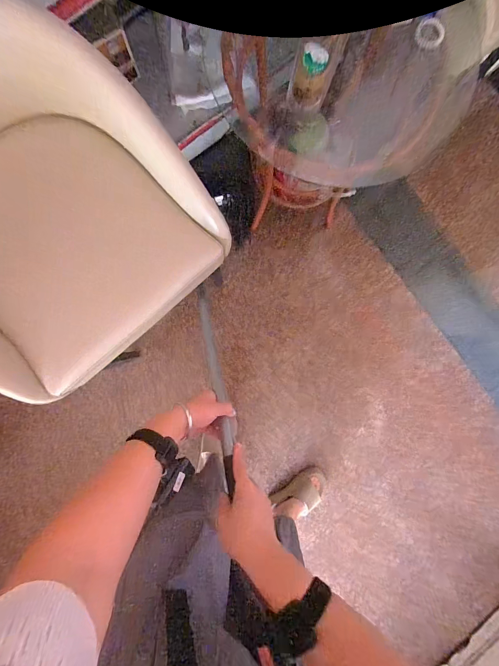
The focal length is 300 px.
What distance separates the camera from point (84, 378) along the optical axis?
0.610 meters

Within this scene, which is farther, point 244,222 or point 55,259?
point 244,222

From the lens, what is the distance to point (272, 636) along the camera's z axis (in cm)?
30.9

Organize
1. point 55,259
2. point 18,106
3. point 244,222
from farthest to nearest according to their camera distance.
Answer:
point 244,222 > point 55,259 > point 18,106

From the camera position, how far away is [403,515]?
43.53 inches

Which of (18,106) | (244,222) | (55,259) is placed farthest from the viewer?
(244,222)

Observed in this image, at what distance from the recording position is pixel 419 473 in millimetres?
1117

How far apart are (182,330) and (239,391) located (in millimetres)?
307

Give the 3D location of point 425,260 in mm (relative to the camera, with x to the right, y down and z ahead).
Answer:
(678, -279, 1148)

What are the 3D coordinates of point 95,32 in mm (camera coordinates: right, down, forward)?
(-365, -711, 705)

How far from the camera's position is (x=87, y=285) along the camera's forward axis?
697mm

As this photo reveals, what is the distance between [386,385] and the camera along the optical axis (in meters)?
1.108

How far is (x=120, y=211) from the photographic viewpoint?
0.690 meters

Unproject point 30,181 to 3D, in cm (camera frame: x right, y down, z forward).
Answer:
(-45.0, -31.0, 61.3)

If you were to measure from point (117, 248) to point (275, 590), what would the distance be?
698 mm

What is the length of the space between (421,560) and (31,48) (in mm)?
1779

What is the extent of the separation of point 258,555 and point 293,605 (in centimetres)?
5.7

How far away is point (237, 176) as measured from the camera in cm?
100.5

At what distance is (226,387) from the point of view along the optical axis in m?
1.099

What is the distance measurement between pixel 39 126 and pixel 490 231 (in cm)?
144.9

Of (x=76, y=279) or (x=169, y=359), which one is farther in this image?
(x=169, y=359)

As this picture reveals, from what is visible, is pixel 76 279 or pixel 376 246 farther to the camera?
pixel 376 246

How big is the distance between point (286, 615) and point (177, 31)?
1.315 m
